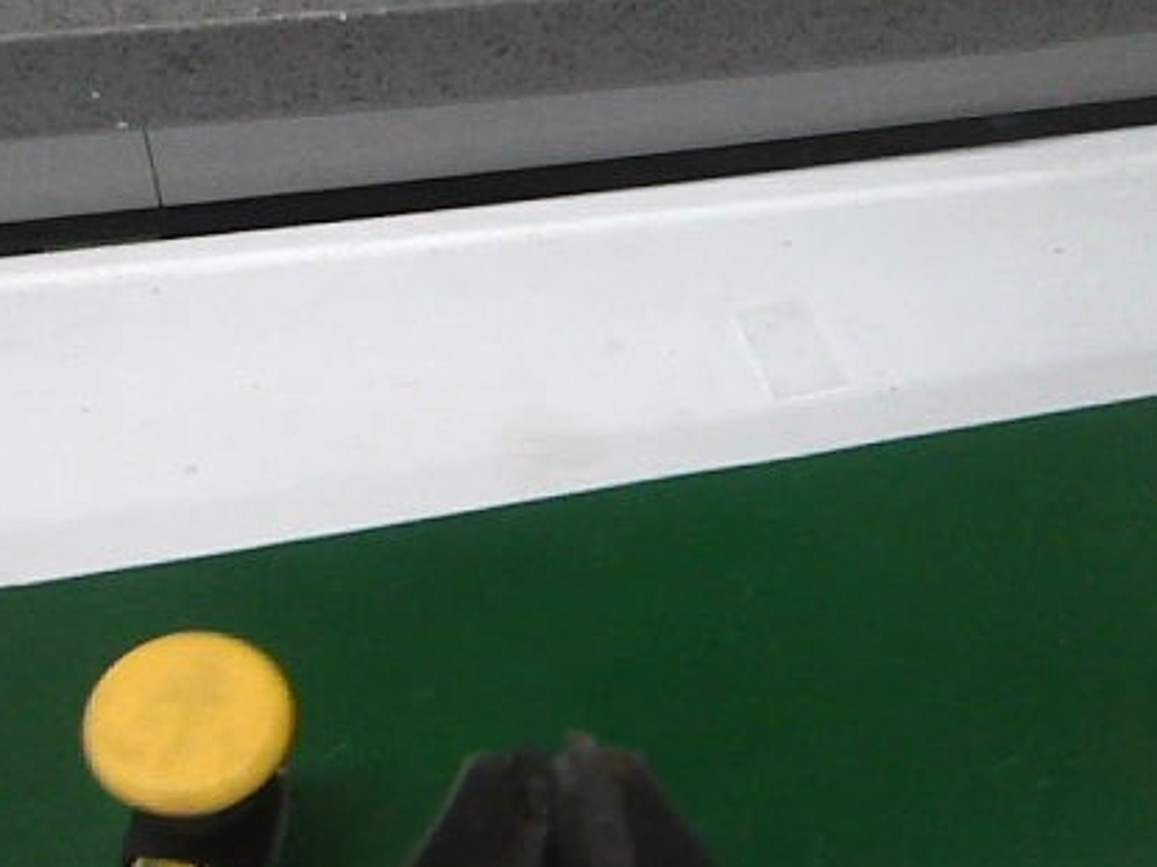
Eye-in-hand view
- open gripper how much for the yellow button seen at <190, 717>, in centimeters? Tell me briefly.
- The span of the yellow button seen at <190, 717> from edge to edge is 4.0 cm.
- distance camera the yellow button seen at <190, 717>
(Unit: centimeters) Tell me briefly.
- From the viewpoint of this photo, the yellow button seen at <190, 717> is 26.4 cm away.
